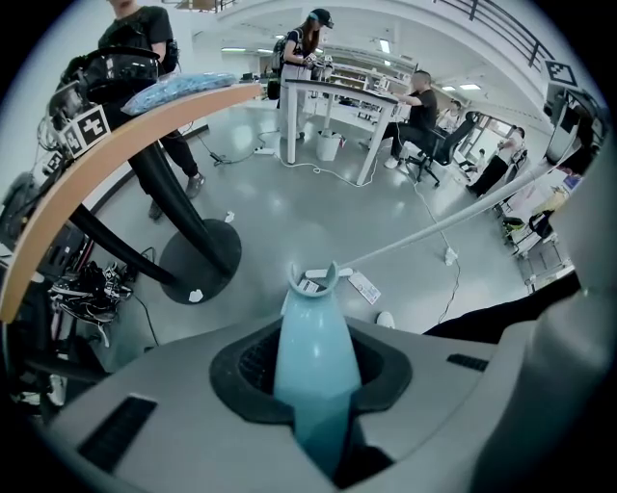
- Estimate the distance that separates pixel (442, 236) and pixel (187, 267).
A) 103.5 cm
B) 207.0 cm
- B) 207.0 cm
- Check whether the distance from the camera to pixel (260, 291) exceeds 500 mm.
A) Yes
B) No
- A) Yes
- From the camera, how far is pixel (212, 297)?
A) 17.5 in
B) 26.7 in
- B) 26.7 in
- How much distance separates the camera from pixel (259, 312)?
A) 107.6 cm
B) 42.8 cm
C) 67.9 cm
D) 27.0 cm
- C) 67.9 cm
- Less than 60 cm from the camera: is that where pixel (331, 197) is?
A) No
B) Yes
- A) No
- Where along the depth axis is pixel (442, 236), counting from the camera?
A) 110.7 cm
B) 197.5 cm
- A) 110.7 cm
